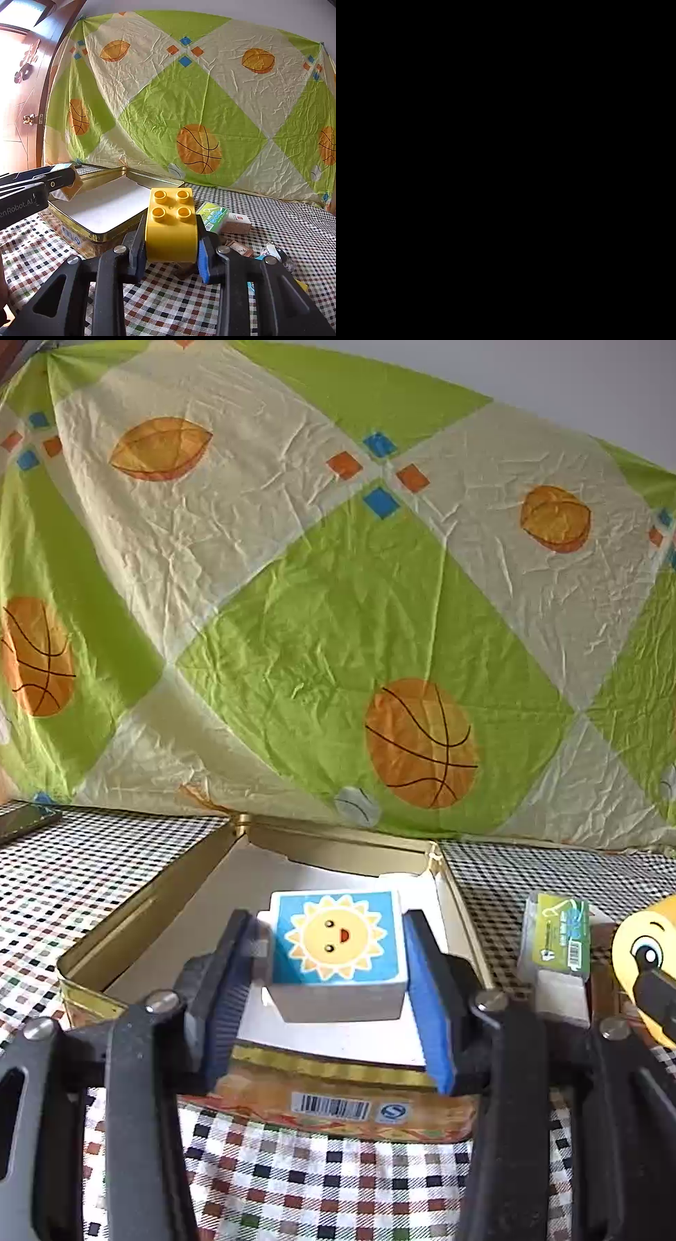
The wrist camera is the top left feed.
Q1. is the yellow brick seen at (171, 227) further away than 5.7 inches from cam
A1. No

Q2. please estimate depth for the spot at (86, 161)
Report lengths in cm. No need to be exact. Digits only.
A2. 60

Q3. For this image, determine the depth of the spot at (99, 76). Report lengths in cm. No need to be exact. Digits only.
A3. 53

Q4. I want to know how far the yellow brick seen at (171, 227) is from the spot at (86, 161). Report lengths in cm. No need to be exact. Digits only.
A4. 62

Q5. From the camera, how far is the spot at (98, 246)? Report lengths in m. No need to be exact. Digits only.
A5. 0.14

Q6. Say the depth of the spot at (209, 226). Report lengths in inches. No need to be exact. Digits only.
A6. 9

